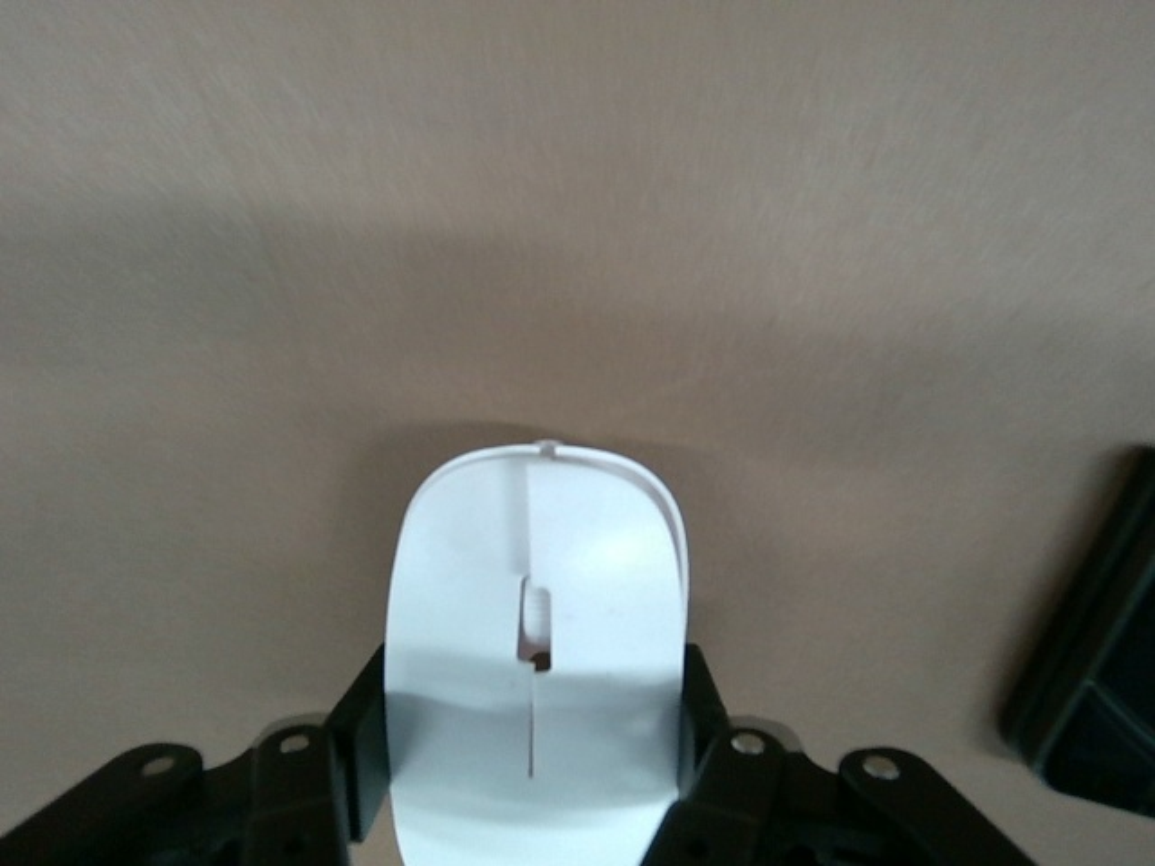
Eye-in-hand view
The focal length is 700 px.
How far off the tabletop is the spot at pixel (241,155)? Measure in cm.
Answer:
0.0 cm
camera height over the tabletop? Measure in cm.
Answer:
14.7 cm
